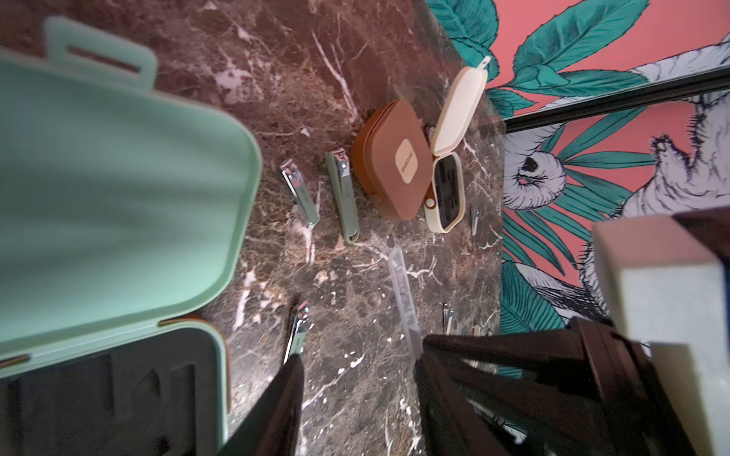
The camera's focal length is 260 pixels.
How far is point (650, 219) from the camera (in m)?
0.09
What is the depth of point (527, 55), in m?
0.52
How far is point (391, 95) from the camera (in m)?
0.32
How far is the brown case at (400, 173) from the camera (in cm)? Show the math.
Real size: about 11.3 cm
Edge pixels: (370, 116), (419, 207)
Size in the image = sqrt((419 - 370)^2 + (207 - 116)^2) = 103 px
Depth = focal length * real size / size in the image = 260 * 11.3 / 103 = 28.5 cm
